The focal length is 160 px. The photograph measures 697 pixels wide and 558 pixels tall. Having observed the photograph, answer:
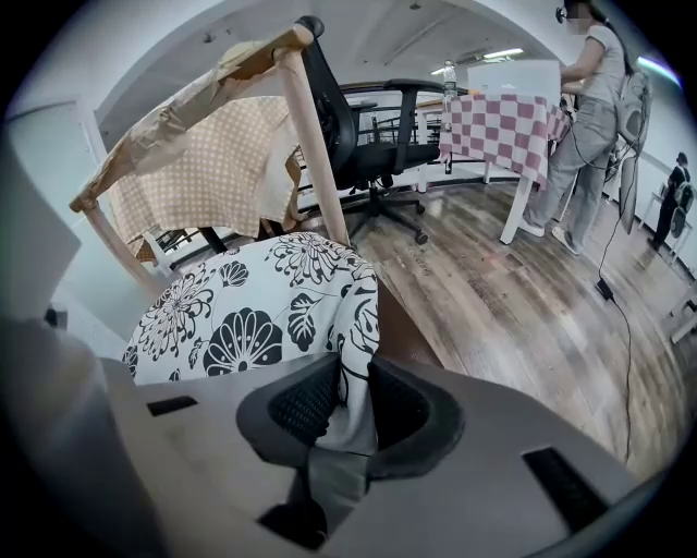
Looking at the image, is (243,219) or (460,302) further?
(460,302)

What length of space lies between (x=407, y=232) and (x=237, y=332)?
98.4 cm

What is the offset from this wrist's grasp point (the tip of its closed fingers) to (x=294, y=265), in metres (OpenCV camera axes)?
(-0.050, -0.061, 0.054)

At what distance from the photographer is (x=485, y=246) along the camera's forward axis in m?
0.750

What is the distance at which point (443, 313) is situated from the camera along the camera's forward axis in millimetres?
559

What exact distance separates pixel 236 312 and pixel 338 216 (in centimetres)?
16.5

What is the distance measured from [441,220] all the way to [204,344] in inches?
47.89

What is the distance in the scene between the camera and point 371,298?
112 mm

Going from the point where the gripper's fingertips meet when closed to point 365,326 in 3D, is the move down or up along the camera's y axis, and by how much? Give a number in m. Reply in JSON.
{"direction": "up", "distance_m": 0.019}

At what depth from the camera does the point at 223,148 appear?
0.301 meters

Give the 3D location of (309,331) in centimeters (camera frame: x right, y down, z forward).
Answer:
(-3.1, 4.4, 12.0)

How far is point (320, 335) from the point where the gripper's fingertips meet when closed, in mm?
24

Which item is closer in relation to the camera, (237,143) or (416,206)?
(237,143)

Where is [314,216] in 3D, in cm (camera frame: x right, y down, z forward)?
(-31.4, -49.2, 135.5)

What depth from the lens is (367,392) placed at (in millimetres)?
91

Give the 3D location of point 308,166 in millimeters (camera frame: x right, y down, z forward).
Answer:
(-49, -124, 168)

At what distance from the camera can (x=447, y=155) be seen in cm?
86.5

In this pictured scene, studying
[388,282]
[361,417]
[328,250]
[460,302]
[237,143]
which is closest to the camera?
[361,417]

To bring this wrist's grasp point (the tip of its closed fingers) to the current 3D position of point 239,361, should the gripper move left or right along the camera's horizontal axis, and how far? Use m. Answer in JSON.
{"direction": "left", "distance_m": 0.081}

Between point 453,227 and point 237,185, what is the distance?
3.610 ft

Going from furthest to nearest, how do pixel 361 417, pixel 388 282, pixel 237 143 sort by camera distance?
pixel 388 282, pixel 237 143, pixel 361 417

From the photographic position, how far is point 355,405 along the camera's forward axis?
3.48 inches

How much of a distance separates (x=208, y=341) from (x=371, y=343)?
14.8cm

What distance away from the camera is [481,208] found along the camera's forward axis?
1.036 metres

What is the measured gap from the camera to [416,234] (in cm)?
83.0

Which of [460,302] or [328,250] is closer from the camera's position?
[328,250]

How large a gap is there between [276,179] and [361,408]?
1.861ft
